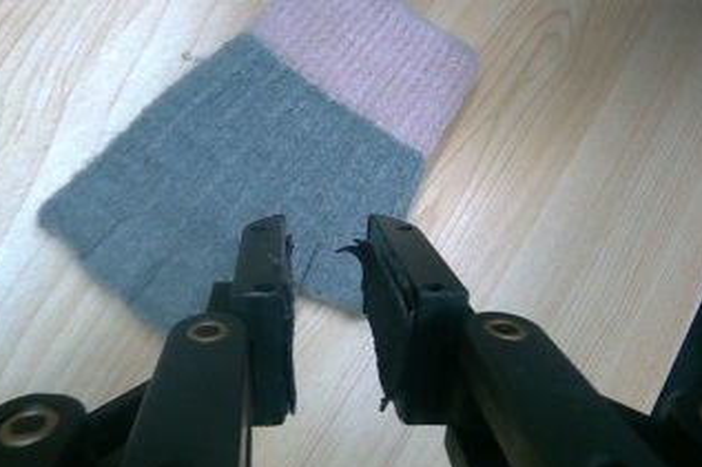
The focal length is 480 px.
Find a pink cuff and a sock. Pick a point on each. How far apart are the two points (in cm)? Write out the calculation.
Pink cuff: pixel (364, 49), depth ~ 17.7 cm
Sock: pixel (293, 131), depth ~ 17.3 cm
Difference across the image ~ 4.1 cm
Depth difference = 17.7 - 17.3 = 0.4 cm
Straight-line distance = sqrt(difference across the image**2 + depth difference**2) = sqrt(4.1**2 + 0.4**2) = 4.1 cm
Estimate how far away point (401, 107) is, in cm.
18.0
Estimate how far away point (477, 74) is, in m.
0.204
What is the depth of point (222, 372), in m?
0.067
